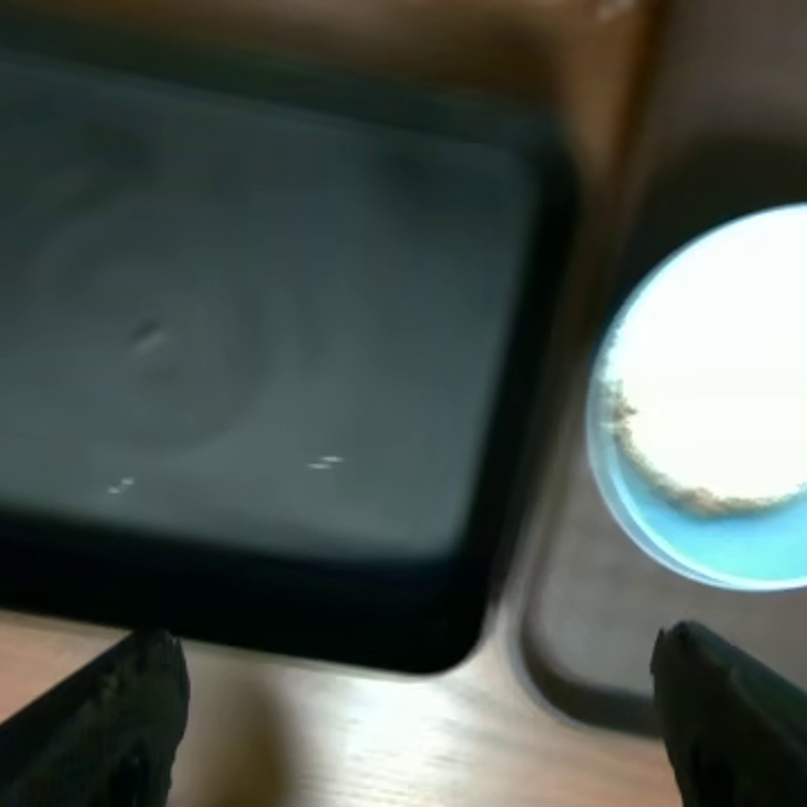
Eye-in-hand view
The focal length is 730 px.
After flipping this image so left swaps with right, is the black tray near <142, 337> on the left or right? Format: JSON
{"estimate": "right"}
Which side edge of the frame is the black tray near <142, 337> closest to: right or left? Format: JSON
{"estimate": "left"}
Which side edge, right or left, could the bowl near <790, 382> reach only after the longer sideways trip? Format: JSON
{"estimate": "left"}
